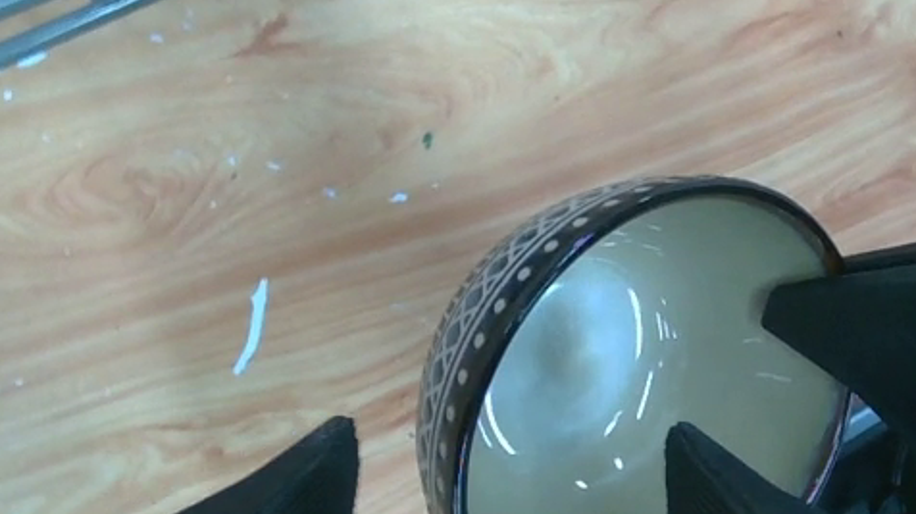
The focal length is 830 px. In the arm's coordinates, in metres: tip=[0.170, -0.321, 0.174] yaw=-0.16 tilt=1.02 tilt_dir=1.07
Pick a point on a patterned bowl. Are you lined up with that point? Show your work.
Patterned bowl: at (601, 341)
Spot straight below the gripper: (494, 437)
Error right in the picture ≈ 0.051 m
Error up in the picture ≈ 0.021 m
Picture right, in the arm's axes = (cos(yaw), sin(yaw)) = (cos(-0.16), sin(-0.16)) = (0.987, -0.159)
Picture up, in the arm's axes = (-sin(yaw), cos(yaw)) = (0.159, 0.987)
Move = error right × picture right + error up × picture up = 0.051 × (0.987, -0.159) + 0.021 × (0.159, 0.987) = (0.054, 0.013) m
Target = tip + move = (0.170, -0.321) + (0.054, 0.013) = (0.224, -0.308) m
Distance to move = √(0.054² + 0.013²) = 0.056 m
Lined up (within 0.02 m)? 0.056 ≥ 0.02, so no
